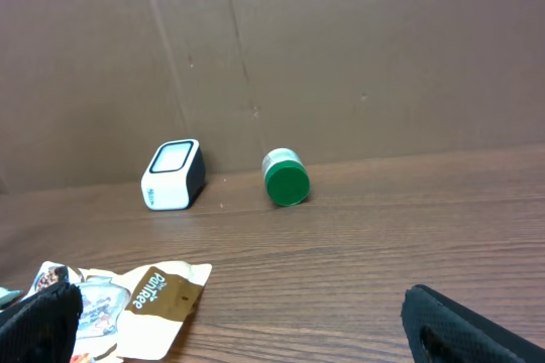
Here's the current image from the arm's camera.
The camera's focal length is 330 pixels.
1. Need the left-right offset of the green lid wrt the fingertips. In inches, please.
right: 2.1
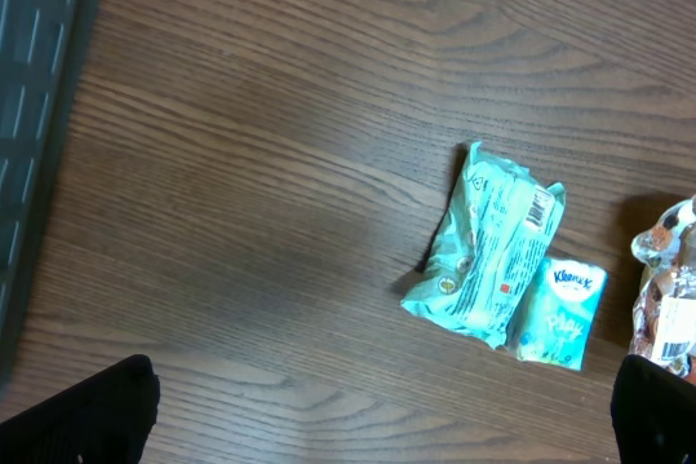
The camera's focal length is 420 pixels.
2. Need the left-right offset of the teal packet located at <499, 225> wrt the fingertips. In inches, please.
right: 3.5
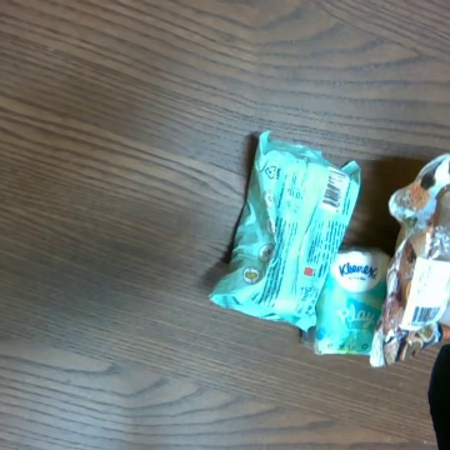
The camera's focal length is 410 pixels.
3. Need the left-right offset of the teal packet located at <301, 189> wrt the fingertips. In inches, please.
right: 2.9
